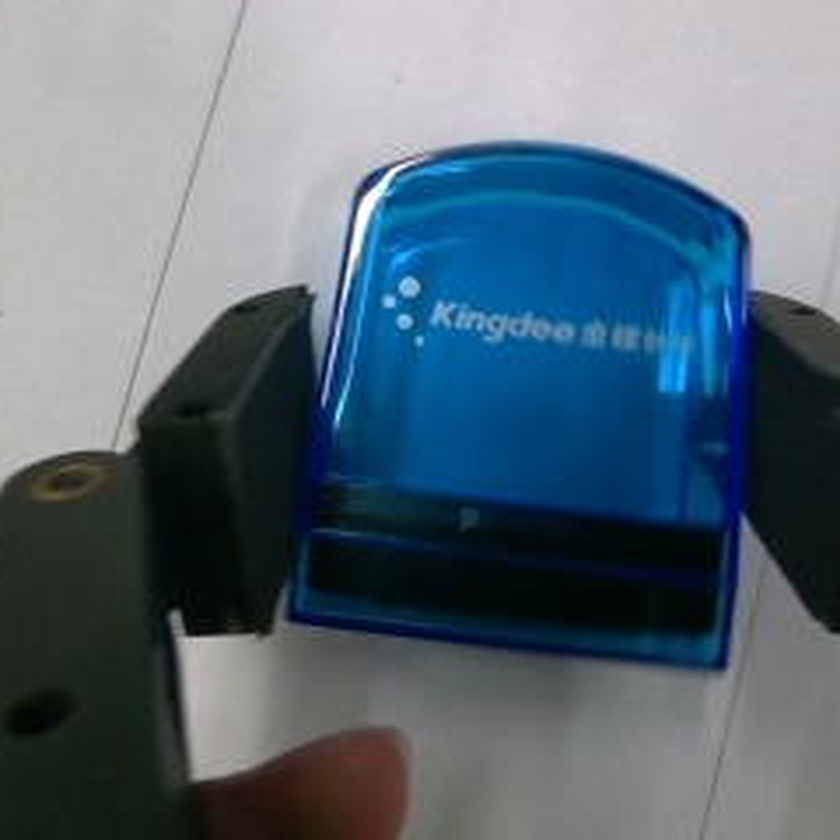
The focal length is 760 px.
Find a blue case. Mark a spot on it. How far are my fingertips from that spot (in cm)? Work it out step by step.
Where the fingertips would meet: pixel (499, 387), depth ≈ 10.8 cm
Blue case: pixel (523, 470), depth ≈ 8.7 cm
Forward = object depth − fingertip depth = 8.7 − 10.8 = -2.1 cm
Right of the fingertips ≈ 0.2 cm
Down from the fingertips ≈ 1.0 cm
Straight-line distance = √(forward² + right² + down²) = √((-2.1)² + 0.2² + 1.0²) = 2.3 cm
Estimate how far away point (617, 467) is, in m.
0.087
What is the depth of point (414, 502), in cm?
8.6
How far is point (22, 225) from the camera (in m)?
0.111
